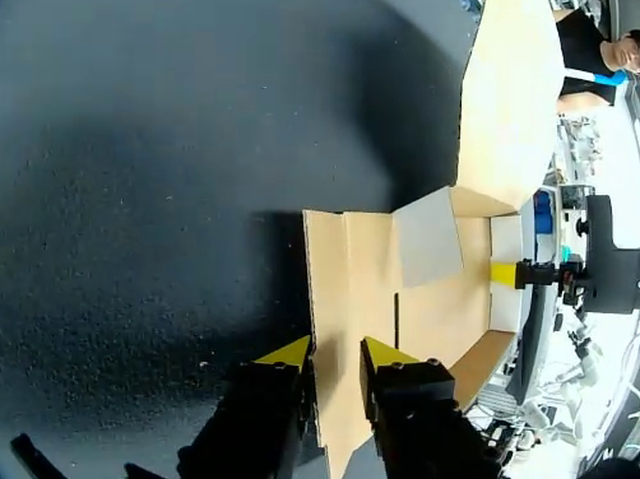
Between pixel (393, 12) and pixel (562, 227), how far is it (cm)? 449.7 centimeters
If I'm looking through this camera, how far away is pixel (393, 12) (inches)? 6.4 inches
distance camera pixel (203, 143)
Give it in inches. 3.4 inches
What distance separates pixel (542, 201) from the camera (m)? 3.016 meters
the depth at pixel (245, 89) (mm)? 95 millimeters
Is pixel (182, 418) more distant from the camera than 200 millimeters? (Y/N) N
